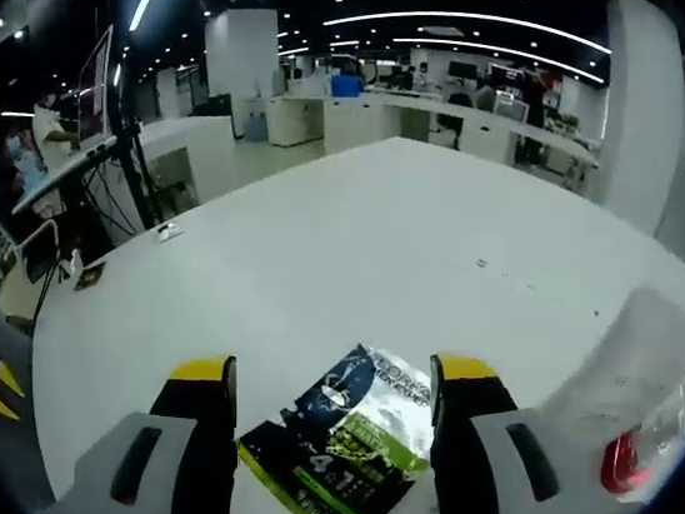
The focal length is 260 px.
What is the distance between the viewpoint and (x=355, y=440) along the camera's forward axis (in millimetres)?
162

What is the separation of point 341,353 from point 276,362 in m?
0.059

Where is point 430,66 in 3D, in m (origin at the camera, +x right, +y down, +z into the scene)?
(1.931, -3.993, 4.326)

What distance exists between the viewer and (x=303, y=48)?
168.67 inches

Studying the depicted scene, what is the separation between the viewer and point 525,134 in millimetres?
1494

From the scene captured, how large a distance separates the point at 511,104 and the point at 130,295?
11.551ft

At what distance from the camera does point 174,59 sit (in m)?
3.360

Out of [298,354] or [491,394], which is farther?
[298,354]

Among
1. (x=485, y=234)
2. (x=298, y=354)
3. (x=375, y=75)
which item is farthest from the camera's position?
(x=375, y=75)

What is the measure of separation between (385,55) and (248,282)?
6.235 metres

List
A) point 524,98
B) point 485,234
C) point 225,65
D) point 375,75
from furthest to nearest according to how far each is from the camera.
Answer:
point 375,75, point 225,65, point 524,98, point 485,234

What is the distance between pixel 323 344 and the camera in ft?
0.778

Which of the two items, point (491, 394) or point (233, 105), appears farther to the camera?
point (233, 105)

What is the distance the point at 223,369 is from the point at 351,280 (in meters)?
0.229

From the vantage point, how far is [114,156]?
1.437 ft

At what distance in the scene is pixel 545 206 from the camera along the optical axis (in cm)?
47.0

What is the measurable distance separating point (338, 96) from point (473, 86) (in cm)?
328.4

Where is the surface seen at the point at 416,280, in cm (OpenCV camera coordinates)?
(8.8, 2.8, 30.3)

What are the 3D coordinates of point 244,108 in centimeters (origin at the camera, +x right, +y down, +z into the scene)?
(-160.3, -243.7, 363.7)

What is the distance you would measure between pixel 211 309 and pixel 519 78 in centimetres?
501.9

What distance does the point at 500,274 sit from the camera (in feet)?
1.004

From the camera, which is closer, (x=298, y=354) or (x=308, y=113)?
(x=298, y=354)

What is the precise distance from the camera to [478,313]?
25.8cm
